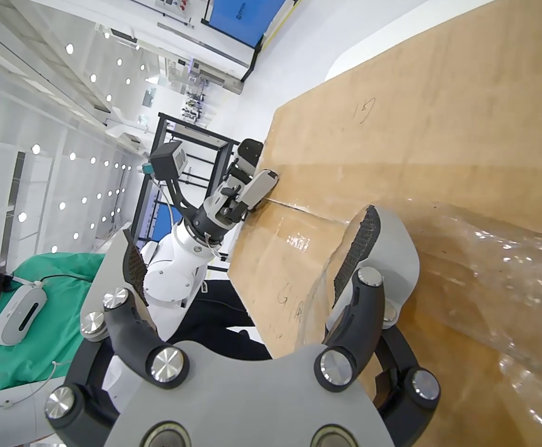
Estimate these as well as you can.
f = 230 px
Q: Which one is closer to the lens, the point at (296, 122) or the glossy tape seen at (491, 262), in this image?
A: The glossy tape seen at (491, 262) is in front.
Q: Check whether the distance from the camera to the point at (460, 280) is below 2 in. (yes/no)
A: No.
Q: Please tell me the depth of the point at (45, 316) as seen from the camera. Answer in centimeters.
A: Somewhere near 54.4 cm.
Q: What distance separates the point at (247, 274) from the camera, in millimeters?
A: Close to 268 mm.
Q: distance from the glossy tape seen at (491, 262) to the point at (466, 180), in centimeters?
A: Around 3.3 cm.
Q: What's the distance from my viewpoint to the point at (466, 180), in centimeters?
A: Estimated at 8.9 cm.
